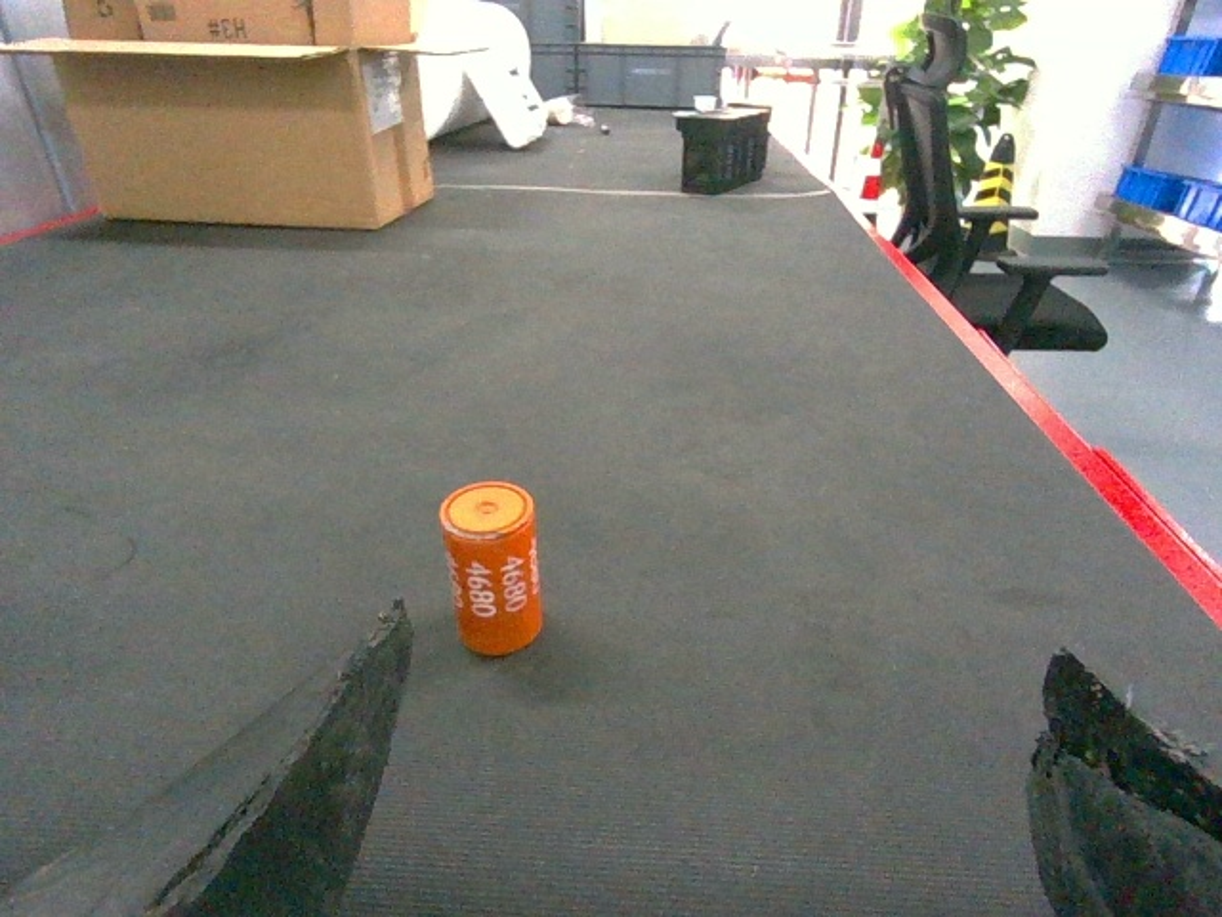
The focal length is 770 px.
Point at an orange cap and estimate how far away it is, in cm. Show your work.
Location: (491, 570)
Edge pixels: (484, 481), (498, 657)
Apparent size = √((498 - 484)² + (657 - 481)²) = 177 px
Real size ≈ 9.2 cm
Distance = focal length × real size / apparent size = 770 × 9.2 / 177 = 40.0 cm
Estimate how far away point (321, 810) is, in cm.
7.7
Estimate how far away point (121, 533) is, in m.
0.494
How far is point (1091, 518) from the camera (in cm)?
53.0
